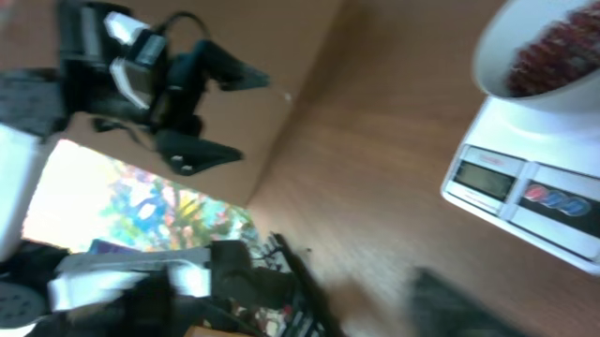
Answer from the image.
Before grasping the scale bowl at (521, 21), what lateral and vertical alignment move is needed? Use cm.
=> 19.4 centimetres right; 7.8 centimetres up
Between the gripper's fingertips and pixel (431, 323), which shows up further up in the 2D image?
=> the gripper's fingertips
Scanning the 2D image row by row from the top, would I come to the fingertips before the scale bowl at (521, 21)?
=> no
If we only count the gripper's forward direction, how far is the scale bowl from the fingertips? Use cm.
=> 22.2 centimetres
